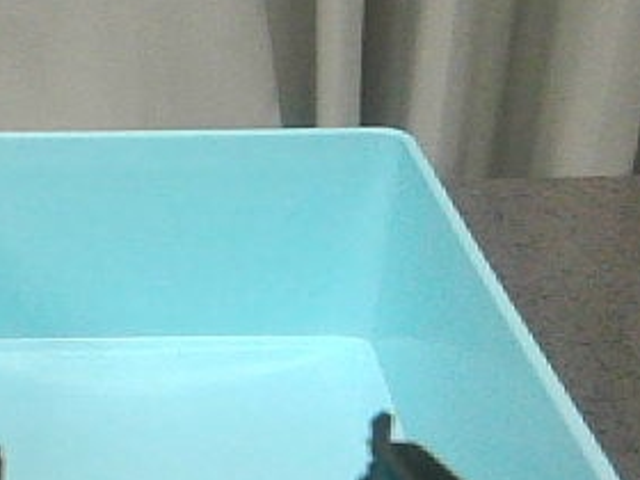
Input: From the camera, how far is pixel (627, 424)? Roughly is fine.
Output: About 479 millimetres.
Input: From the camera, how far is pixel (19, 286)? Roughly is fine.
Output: About 491 millimetres.
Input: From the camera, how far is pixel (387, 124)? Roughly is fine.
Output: About 728 millimetres.
